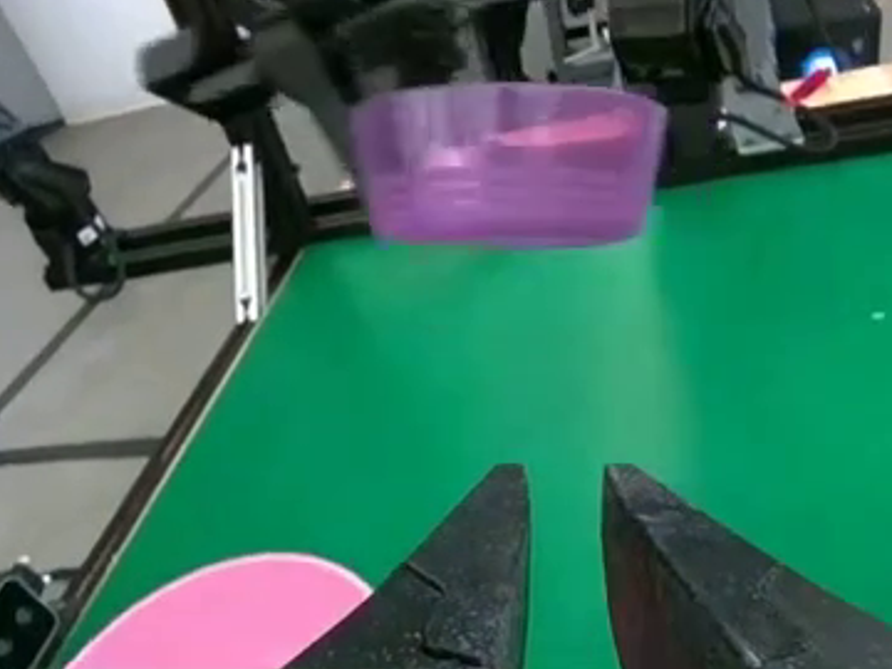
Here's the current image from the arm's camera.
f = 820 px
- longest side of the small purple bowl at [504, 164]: 10.3 cm.
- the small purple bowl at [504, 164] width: 4.9 cm.
